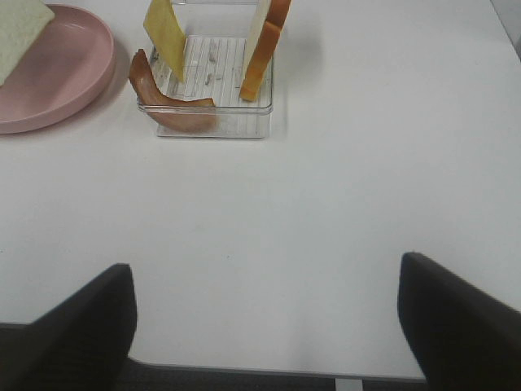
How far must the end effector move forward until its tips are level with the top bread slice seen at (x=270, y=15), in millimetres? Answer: 303
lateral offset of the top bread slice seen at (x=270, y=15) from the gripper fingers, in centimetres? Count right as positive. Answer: +1.6
